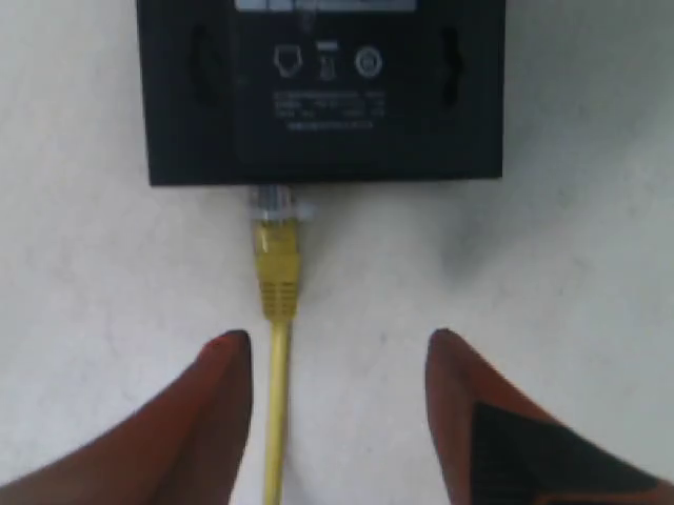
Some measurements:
From the camera's point of view, which is nearer: pixel [495, 378] or pixel [234, 296]? -> pixel [495, 378]
Give an estimate of the distance between pixel [177, 56] and pixel [234, 296]. Report lengths in m. -> about 0.064 m
In this picture, how far from the camera is pixel [110, 451] in m? -> about 0.070 m
Guess how far pixel [177, 56] is from the lens. Report lengths in m. -> about 0.106 m
how far between pixel [495, 378] and pixel [27, 161]
Report lengths in m. -> about 0.122 m
